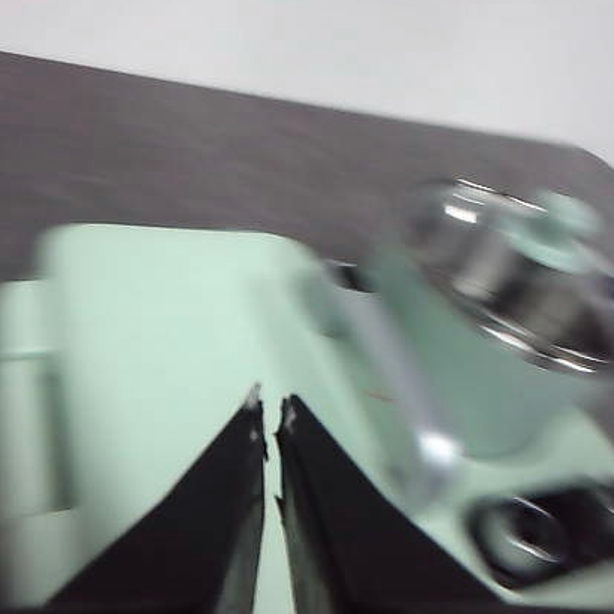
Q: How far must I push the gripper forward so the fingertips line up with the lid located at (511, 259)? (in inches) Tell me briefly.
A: About 9.8 inches, forward only.
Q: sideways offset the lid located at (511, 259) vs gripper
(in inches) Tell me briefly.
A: Estimate: 5.2 inches right.
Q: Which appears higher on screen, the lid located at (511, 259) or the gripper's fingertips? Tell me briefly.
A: The lid located at (511, 259) is higher in the photo.
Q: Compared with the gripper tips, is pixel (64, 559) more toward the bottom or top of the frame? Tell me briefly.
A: Pixel (64, 559) is nearer the bottom of the frame than the gripper tips.
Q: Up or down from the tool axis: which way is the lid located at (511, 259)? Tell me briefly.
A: You'd move down.
